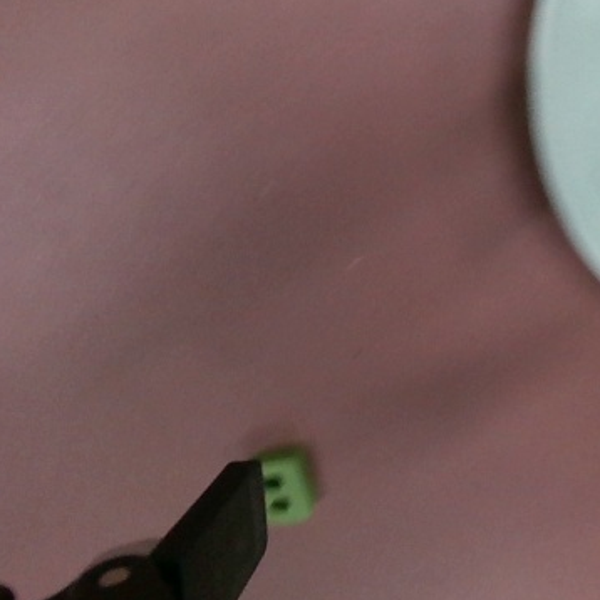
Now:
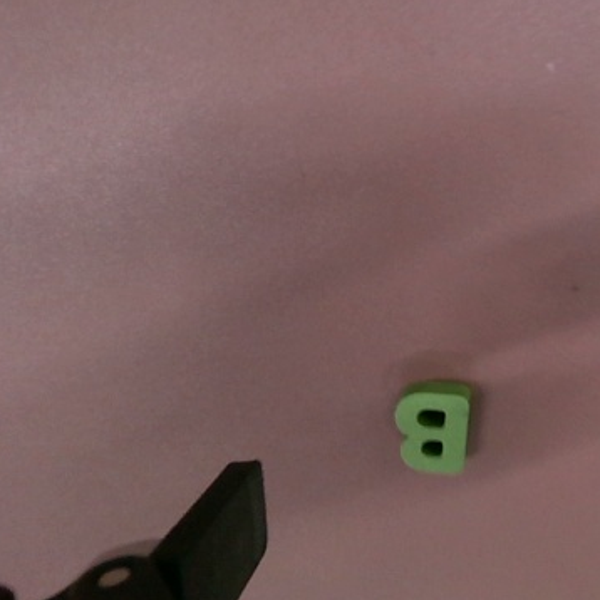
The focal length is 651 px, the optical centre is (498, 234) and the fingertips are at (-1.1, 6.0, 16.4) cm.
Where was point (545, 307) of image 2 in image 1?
[339, 372]
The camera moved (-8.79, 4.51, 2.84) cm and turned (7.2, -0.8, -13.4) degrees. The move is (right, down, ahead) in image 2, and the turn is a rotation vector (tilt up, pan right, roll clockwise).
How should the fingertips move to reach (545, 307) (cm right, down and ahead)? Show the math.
Match in image 1: (339, 372)
Lens distortion: small
Without the rotation = (339, 372) rotated by (-7.2, 0.8, 13.4) degrees = (306, 417)
Parallax in x = 306 - 545 = -239 px
Pixels from centre = 306 - 498 = -192 px
Depth = (focal length * move right - pixels from centre * move ahead) / parallax = (651 * (-8.79) - (-192) * 2.84) / (-239) = (-5722.29 - (-545.28)) / (-239) = -5177.01 / (-239) = 21.7 cm
Right of the camera = (x - centre x) * depth / focal length = (545 - 498) * 21.7 / 651 = 1.6 cm
Down from the camera = (y - centre y) * depth / focal length = (307 - 234) * 21.7 / 651 = 2.4 cm
From the fingertips = (right, down, depth) - fingertips = (1.6, 2.4, 21.7) - (-1.1, 6.0, 16.4) = (2.7, -3.6, 5.3) cm
Between the fingers? no
